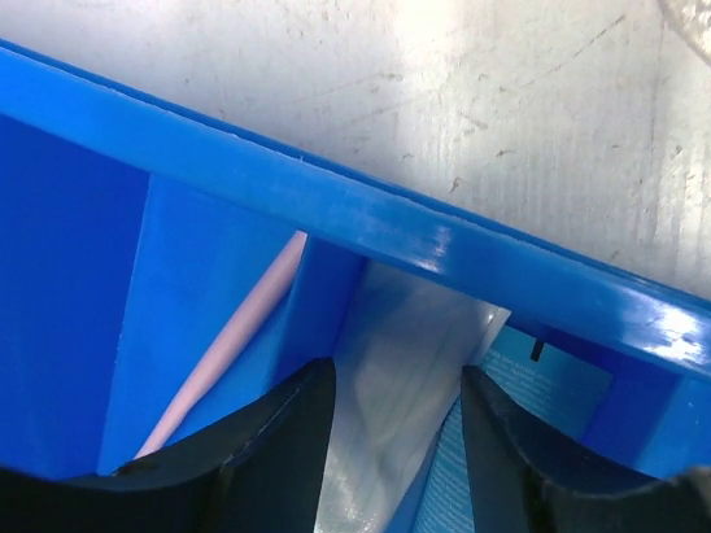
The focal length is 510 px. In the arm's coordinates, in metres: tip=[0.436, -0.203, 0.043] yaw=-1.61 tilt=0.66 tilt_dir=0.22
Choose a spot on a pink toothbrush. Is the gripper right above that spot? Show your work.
Pink toothbrush: at (261, 301)
Going straight down, the gripper lands at: (403, 364)
Error right in the image ≈ -0.049 m
Error up in the image ≈ 0.017 m
Image right, in the arm's axes = (cos(yaw), sin(yaw)) = (cos(-1.61), sin(-1.61)) = (-0.039, -0.999)
Image up, in the arm's axes = (-sin(yaw), cos(yaw)) = (0.999, -0.039)
Move = error right * image right + error up * image up = -0.049 * (-0.039, -0.999) + 0.017 * (0.999, -0.039) = (0.019, 0.048) m
Target = tip + move = (0.436, -0.203) + (0.019, 0.048) = (0.455, -0.155) m
Length of the move = sqrt(0.019^2 + 0.048^2) = 0.052 m
Lined up (within 0.02 m)? 0.052 >= 0.02, so no
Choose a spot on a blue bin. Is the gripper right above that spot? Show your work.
Blue bin: at (148, 210)
Going straight down, the gripper lands at: (403, 364)
Error right in the image ≈ -0.095 m
Error up in the image ≈ 0.045 m
Image right, in the arm's axes = (cos(yaw), sin(yaw)) = (cos(-1.61), sin(-1.61)) = (-0.039, -0.999)
Image up, in the arm's axes = (-sin(yaw), cos(yaw)) = (0.999, -0.039)
Move = error right * image right + error up * image up = -0.095 * (-0.039, -0.999) + 0.045 * (0.999, -0.039) = (0.049, 0.093) m
Target = tip + move = (0.436, -0.203) + (0.049, 0.093) = (0.485, -0.110) m
Length of the move = sqrt(0.049^2 + 0.093^2) = 0.105 m
Lined up (within 0.02 m)? 0.105 >= 0.02, so no
